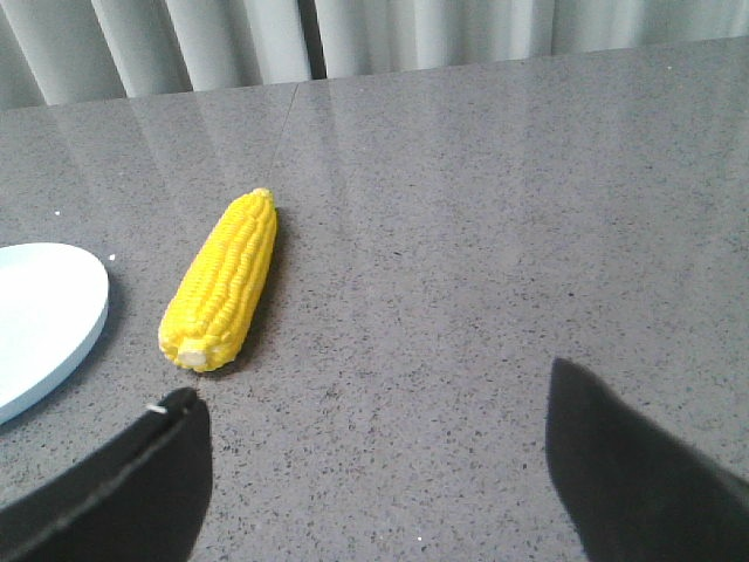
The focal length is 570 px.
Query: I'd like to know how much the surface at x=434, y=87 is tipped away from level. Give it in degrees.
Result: 0
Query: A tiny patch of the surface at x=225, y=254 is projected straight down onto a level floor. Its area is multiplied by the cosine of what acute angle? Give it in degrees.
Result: 11
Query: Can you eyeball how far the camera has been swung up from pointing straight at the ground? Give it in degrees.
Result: 49
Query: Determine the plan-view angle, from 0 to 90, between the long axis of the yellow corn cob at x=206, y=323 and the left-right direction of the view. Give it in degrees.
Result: 80
